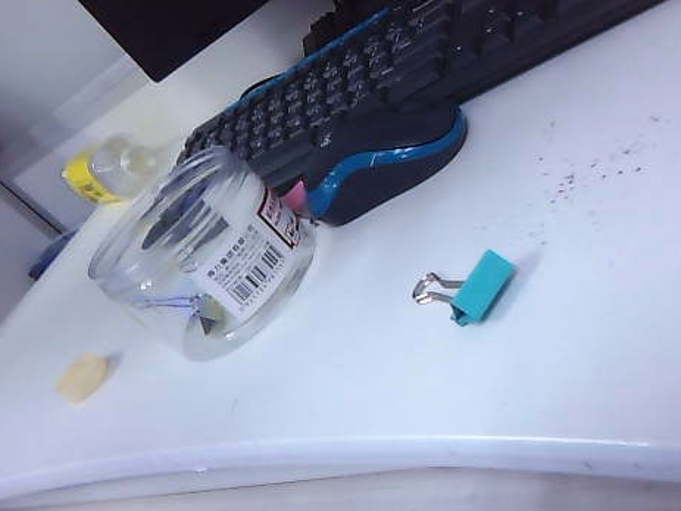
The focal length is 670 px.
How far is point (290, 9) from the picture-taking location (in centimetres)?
64.3

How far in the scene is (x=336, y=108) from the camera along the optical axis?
17.02 inches

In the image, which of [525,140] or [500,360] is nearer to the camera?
[500,360]

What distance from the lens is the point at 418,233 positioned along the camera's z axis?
0.31 metres

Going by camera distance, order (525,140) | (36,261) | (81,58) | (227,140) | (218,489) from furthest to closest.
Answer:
(36,261) > (81,58) > (227,140) > (218,489) > (525,140)

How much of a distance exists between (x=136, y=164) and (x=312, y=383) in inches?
19.91

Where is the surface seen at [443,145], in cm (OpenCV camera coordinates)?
(5.1, -5.5, 33.3)

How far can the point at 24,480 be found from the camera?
0.41m

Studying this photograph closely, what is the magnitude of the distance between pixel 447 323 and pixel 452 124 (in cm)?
12.8

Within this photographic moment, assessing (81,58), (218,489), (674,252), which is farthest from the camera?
(81,58)

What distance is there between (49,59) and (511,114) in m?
0.65

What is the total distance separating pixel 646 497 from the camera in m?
0.21

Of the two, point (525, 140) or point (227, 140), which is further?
point (227, 140)

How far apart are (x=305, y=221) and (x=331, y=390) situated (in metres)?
0.15

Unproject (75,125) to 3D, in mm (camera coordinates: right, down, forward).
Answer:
(-321, -157, 850)

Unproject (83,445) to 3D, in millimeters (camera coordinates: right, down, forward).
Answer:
(-145, 107, 387)

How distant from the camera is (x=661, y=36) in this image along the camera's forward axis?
295 mm

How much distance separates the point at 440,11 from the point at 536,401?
0.30 m

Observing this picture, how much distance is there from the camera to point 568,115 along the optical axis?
0.30 metres

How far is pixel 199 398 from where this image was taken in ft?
1.11

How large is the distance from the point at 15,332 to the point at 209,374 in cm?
40.1

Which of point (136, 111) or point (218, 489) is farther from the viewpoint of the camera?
point (136, 111)

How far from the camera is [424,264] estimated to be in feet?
0.95
